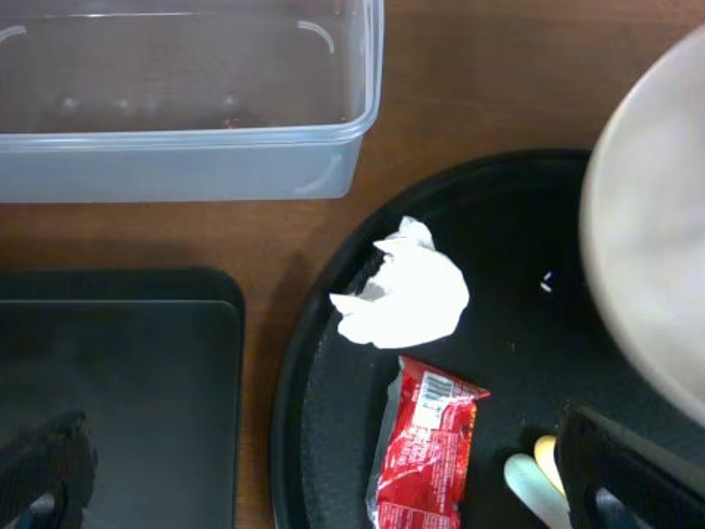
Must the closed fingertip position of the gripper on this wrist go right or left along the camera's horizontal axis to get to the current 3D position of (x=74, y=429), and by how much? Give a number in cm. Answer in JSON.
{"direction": "left", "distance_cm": 4.6}

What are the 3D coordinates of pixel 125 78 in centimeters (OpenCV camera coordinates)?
(-17.2, -14.1, 35.2)

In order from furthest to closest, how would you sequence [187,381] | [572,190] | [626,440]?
[572,190], [187,381], [626,440]

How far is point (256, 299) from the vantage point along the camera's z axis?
30.3cm

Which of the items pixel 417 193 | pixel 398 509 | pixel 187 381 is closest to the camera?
pixel 398 509

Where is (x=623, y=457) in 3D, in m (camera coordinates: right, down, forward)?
(0.043, 0.030, 0.076)

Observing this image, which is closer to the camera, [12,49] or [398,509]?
[398,509]

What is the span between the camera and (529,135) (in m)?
0.35

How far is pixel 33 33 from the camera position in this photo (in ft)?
1.19

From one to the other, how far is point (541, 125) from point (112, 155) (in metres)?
0.29

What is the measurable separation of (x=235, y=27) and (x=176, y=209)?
16.0 cm

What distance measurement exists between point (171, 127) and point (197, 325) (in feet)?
0.49

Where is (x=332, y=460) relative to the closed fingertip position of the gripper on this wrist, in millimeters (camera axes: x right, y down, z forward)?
(-6, 78, 176)

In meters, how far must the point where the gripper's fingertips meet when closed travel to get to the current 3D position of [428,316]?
0.17

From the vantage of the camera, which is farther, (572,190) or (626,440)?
(572,190)

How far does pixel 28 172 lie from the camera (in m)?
0.27

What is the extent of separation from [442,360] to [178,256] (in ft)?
0.60

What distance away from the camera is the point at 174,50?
0.36 metres

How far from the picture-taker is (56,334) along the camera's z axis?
11.34 inches

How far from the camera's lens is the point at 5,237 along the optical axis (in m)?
0.31

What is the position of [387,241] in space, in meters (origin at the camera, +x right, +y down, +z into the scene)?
(0.019, -0.013, 0.270)

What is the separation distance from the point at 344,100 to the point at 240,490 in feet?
0.88

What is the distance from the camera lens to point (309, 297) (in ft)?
0.93

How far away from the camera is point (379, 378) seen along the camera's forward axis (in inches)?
11.27

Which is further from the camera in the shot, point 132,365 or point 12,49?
point 12,49

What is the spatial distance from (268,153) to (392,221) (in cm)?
9.4

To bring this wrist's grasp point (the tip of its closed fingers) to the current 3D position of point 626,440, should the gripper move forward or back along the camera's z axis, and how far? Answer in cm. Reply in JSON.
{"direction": "back", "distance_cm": 1.7}
